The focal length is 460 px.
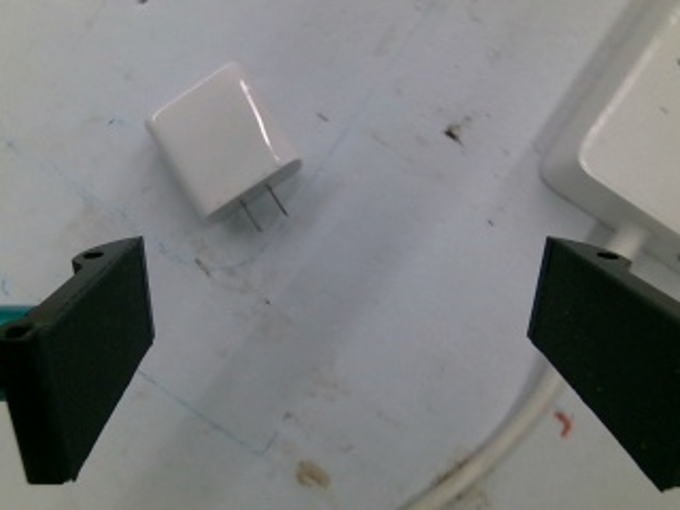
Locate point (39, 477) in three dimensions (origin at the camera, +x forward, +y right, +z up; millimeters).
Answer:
(67, -47, -35)

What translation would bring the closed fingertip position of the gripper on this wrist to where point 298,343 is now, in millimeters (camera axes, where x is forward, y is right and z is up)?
(90, -18, -32)

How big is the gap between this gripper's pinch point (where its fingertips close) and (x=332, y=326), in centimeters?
9.4

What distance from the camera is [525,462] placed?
0.207 metres

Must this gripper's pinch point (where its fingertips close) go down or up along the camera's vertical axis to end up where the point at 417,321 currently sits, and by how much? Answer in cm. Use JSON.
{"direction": "down", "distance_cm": 2.2}

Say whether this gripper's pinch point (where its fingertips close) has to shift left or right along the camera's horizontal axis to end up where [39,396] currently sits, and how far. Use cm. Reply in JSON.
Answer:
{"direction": "left", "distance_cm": 4.4}

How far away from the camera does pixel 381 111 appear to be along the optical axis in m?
0.207

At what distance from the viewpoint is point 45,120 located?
0.202m

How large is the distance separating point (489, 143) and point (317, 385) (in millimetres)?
131

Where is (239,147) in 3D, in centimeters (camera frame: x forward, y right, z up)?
(18.0, -4.0, 4.2)

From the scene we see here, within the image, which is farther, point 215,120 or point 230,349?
point 230,349

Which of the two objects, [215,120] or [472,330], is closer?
[215,120]

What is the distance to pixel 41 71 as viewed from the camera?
20.2cm

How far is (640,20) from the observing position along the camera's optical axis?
204 mm

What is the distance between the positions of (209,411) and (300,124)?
0.443 feet

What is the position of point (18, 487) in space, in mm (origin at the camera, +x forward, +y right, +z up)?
(198, -148, -107)

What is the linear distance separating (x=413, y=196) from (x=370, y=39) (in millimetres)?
73

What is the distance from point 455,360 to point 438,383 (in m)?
0.013

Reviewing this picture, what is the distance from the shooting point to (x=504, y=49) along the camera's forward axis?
21.0 cm

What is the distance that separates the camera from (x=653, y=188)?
18.1 cm

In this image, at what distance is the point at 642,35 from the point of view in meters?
0.194

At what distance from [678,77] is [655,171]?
3.7 centimetres

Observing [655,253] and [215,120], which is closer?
[215,120]

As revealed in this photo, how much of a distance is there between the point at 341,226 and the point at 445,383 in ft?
0.271

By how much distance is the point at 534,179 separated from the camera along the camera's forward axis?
20.9 cm
